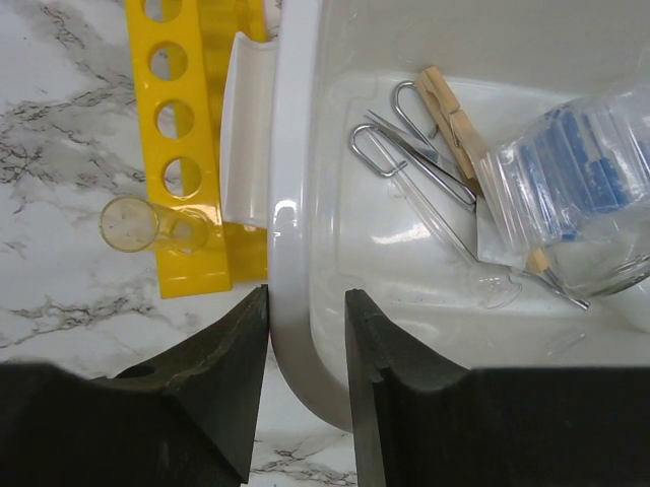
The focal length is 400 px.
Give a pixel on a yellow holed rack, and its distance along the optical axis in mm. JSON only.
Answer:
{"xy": [184, 152], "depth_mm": 218}

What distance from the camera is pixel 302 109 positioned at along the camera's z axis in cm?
13.0

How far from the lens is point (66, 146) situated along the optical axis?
29.6cm

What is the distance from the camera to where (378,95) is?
31.3cm

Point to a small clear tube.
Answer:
(127, 224)

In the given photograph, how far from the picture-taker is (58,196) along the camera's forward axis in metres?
0.296

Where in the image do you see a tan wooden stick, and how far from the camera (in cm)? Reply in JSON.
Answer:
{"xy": [452, 116], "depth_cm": 29.9}

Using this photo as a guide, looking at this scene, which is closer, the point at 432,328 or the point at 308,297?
the point at 308,297

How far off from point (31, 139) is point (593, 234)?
0.421m

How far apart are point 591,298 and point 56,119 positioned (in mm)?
445

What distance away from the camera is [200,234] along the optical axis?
21.5cm

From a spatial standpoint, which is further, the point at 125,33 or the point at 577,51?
the point at 125,33

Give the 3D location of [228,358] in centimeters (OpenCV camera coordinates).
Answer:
(-2.2, 2.4, 8.8)

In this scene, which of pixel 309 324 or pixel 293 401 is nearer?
pixel 309 324

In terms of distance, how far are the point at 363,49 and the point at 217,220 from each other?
6.47 inches

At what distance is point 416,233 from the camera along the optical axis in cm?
31.9

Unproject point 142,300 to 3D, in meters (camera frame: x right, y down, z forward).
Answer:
(-0.142, 0.040, 0.303)

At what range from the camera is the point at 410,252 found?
1.048 feet

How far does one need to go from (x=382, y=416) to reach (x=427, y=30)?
26.0 cm

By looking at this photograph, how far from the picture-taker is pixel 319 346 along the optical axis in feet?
0.457
